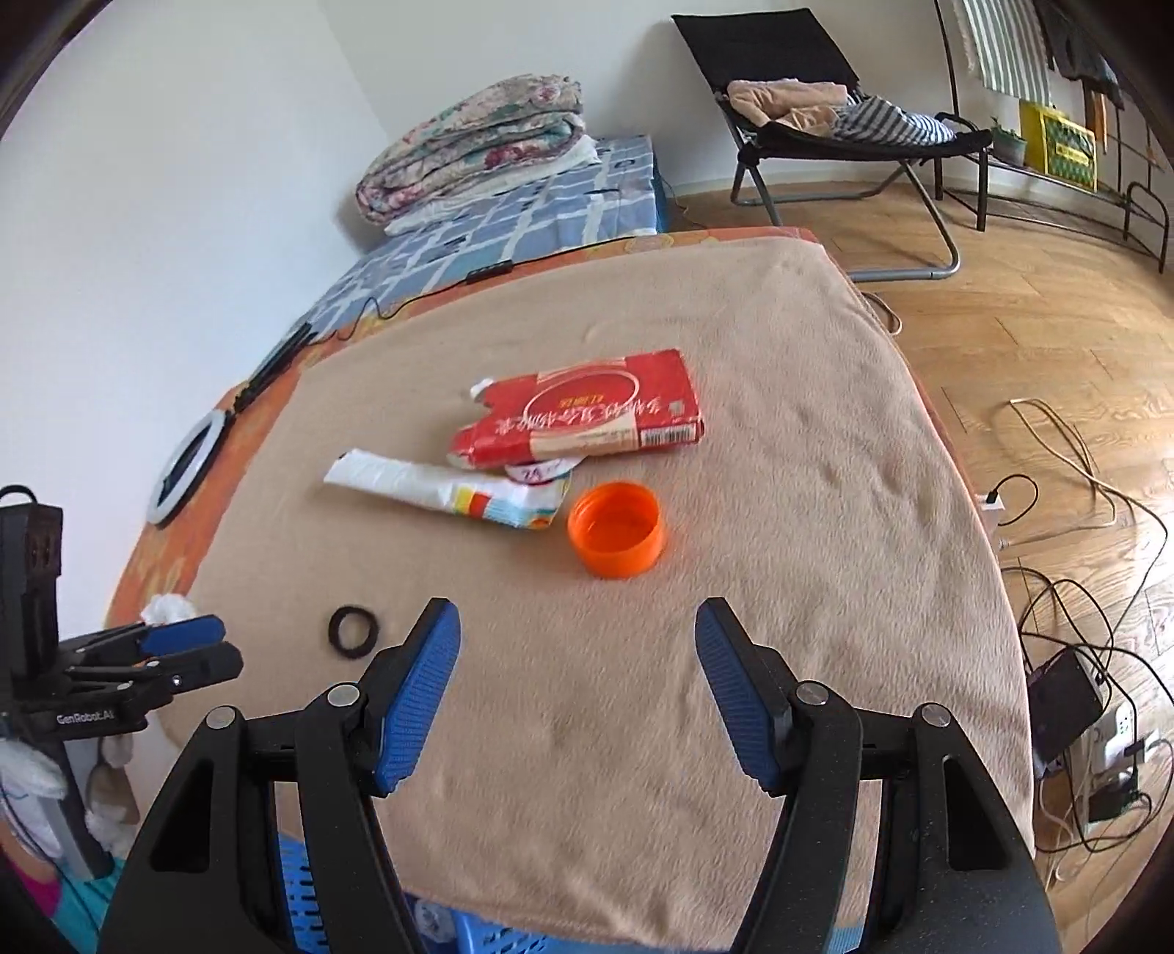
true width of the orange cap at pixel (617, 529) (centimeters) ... 5
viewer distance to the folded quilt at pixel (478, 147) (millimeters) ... 984
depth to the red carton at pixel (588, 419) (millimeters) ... 255
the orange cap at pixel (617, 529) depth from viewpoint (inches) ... 9
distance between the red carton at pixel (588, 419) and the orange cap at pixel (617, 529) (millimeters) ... 65
